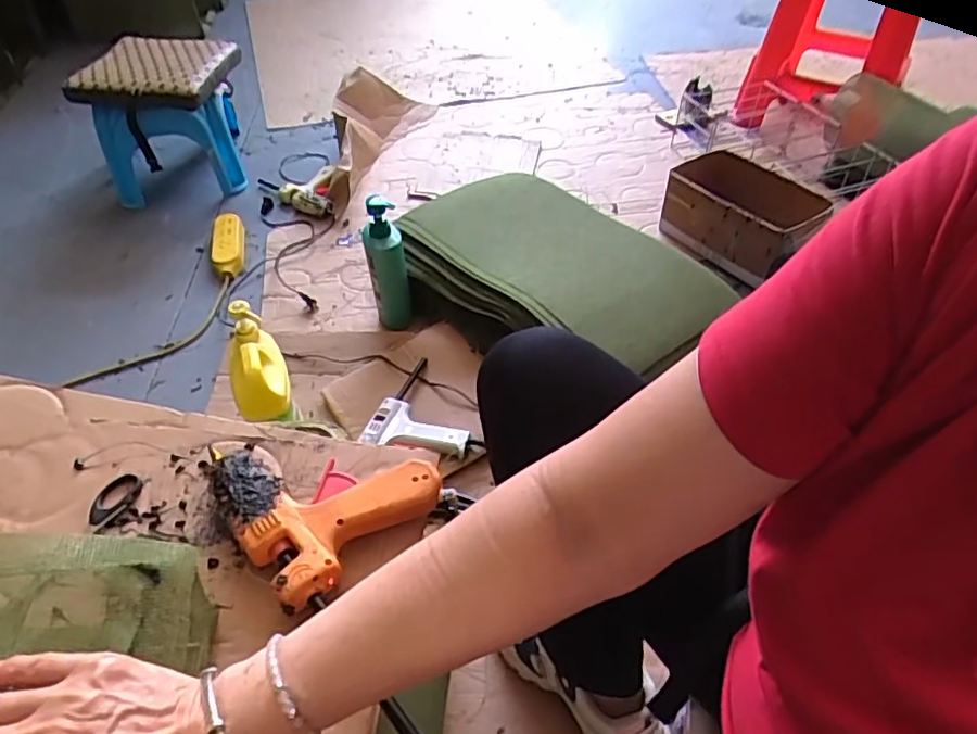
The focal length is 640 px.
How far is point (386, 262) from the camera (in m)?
1.091
